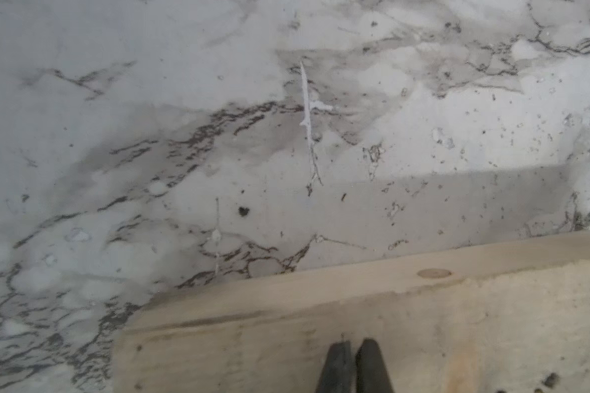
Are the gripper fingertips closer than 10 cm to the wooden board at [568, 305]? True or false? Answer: true
